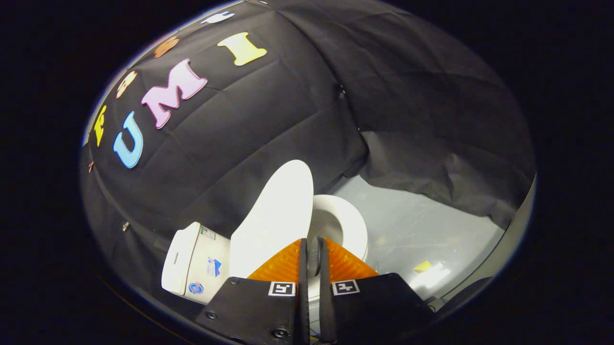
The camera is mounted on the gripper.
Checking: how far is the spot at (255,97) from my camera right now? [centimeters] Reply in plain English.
The scene depth at the spot at (255,97) is 64.4 cm.
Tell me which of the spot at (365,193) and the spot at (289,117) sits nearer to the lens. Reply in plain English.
Looking at the spot at (365,193) and the spot at (289,117), what sits nearer the lens is the spot at (289,117).
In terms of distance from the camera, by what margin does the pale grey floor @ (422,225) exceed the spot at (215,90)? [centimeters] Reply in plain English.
The depth of the pale grey floor @ (422,225) exceeds that of the spot at (215,90) by 8.2 cm.
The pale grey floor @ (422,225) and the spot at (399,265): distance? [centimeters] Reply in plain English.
distance from the pale grey floor @ (422,225) to the spot at (399,265) is roughly 27.5 cm
